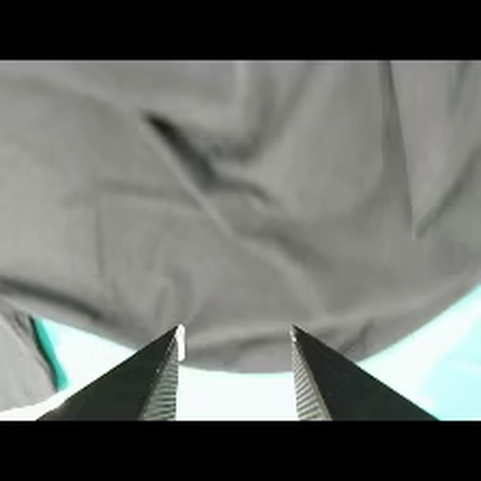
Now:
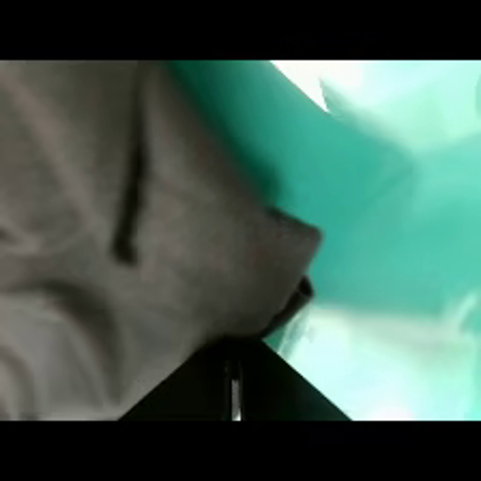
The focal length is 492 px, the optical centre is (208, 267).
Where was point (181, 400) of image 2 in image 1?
on the gripper
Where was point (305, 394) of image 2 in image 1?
on the gripper
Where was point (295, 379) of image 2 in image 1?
on the gripper
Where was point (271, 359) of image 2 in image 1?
on the gripper
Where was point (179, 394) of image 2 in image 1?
on the gripper
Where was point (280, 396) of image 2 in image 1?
on the gripper
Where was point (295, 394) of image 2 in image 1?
on the gripper
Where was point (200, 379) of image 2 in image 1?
on the gripper
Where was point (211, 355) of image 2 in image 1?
on the gripper
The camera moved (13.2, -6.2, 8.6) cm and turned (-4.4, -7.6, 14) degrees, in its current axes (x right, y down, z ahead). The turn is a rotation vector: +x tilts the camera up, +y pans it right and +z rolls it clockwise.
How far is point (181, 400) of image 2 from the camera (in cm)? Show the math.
In image 1: it moves with the camera, so can't triangulate
Depth by eye ≈ 11.2 cm
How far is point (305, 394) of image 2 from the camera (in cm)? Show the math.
In image 1: it moves with the camera, so can't triangulate
Depth by eye ≈ 11.4 cm
